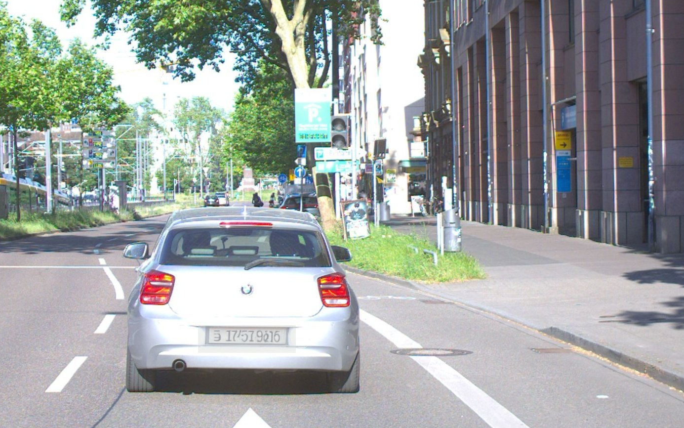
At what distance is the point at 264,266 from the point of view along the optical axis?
1191 cm

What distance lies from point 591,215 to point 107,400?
1484 inches

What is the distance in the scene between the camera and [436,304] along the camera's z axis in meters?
24.1

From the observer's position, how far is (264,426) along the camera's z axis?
11118 mm

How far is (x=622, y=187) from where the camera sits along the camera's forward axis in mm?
40037

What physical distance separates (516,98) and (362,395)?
52053mm

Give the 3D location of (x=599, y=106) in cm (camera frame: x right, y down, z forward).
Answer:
(655, -272, 4326)

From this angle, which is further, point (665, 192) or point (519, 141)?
point (519, 141)

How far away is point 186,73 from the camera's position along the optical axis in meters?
71.9

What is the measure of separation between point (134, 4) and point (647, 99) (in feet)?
80.0

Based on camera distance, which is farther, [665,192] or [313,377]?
[665,192]

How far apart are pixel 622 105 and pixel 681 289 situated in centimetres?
1599

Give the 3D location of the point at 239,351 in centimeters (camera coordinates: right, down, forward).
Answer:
(-72, 95, 1178)

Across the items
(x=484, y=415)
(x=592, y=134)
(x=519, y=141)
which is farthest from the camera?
(x=519, y=141)

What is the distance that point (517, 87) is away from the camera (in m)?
63.8

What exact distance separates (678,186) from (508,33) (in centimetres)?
3046

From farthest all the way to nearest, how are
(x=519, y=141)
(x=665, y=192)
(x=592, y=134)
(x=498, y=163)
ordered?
1. (x=498, y=163)
2. (x=519, y=141)
3. (x=592, y=134)
4. (x=665, y=192)

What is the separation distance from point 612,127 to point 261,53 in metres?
32.7

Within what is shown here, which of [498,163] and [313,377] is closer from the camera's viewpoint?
[313,377]

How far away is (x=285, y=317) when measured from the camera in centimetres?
1236

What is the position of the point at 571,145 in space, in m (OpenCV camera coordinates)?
(6.61, -1.97, 48.87)

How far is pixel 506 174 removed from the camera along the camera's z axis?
6460 centimetres

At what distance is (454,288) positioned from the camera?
88.9ft
